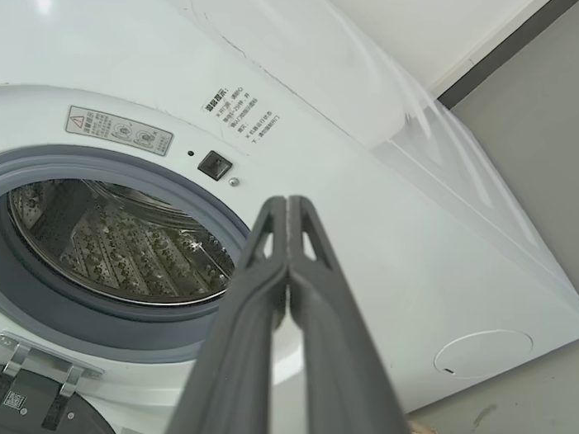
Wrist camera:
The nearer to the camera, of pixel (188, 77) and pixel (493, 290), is pixel (188, 77).
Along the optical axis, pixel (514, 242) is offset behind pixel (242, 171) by 0.100 m.
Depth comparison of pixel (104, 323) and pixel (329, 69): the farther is pixel (104, 323).
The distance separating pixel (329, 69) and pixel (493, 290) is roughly 0.277 m.
